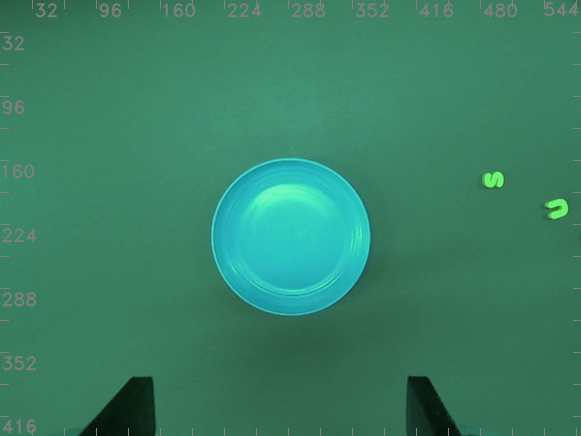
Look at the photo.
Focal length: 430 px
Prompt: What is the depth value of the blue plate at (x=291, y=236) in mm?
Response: Its depth is about 550 millimetres.

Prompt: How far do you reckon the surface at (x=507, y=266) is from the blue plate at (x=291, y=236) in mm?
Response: Somewhere around 285 millimetres.

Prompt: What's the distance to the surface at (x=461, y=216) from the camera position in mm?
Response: It's about 544 millimetres away.

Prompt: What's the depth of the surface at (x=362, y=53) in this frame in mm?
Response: It's 535 millimetres away.

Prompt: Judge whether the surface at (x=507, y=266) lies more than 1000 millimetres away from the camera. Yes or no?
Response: no

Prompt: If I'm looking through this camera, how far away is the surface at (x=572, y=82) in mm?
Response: Its depth is about 524 millimetres.

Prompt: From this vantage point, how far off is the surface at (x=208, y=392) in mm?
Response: 579 millimetres, roughly.

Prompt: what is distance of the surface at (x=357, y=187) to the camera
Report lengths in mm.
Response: 548 millimetres, roughly.

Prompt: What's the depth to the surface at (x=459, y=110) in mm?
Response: Maybe 534 millimetres.

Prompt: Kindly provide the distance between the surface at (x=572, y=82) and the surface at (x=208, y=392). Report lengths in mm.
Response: Somewhere around 622 millimetres.

